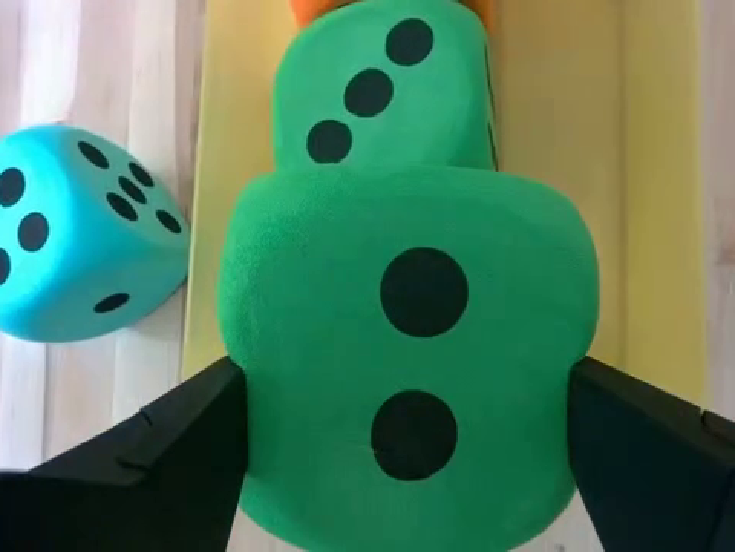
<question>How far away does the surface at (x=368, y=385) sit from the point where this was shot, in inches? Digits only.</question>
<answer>3.6</answer>
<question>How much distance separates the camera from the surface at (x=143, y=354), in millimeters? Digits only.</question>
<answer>284</answer>
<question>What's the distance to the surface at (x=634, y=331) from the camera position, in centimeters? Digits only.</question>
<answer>21.6</answer>
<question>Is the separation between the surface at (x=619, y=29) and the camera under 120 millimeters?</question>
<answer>Nope.</answer>
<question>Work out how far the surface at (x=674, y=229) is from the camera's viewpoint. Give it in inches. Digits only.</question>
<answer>8.5</answer>
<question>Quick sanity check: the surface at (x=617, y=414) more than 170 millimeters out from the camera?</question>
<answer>Nope.</answer>
